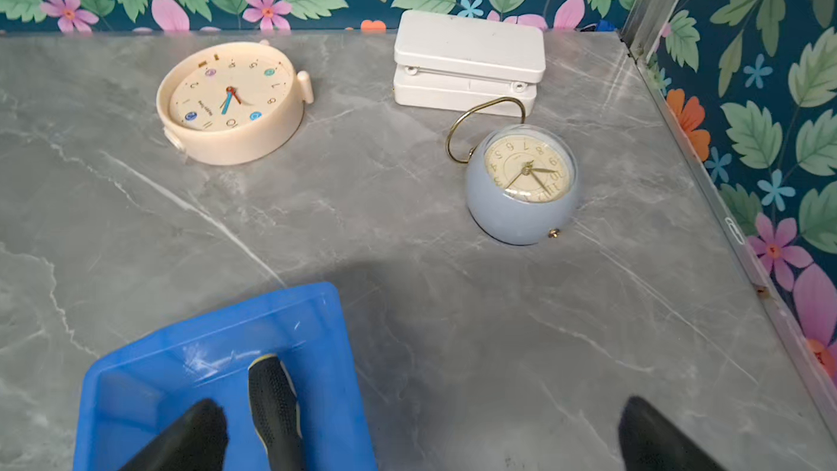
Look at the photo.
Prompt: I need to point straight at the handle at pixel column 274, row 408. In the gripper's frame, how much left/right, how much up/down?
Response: left 7.8 cm; down 11.7 cm

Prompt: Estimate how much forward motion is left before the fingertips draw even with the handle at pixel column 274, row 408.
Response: 8.8 cm

